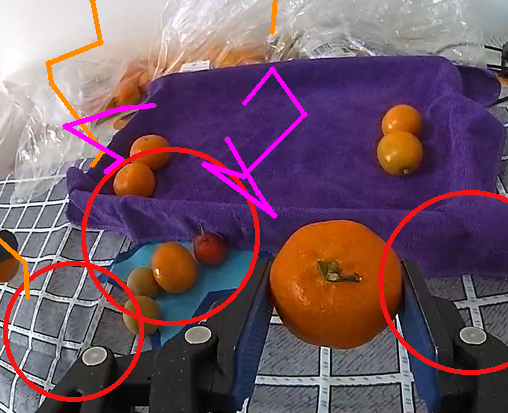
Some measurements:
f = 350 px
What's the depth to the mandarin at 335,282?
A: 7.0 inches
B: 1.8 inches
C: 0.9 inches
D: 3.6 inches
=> D
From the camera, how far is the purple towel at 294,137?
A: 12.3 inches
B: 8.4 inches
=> A
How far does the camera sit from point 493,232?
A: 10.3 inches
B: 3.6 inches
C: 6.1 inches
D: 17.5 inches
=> C
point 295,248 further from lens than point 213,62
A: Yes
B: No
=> B
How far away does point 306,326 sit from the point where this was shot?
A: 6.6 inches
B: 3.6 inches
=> B
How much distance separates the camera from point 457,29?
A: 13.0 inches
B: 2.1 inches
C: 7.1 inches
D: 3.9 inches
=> A
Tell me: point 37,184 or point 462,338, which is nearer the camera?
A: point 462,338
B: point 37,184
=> A
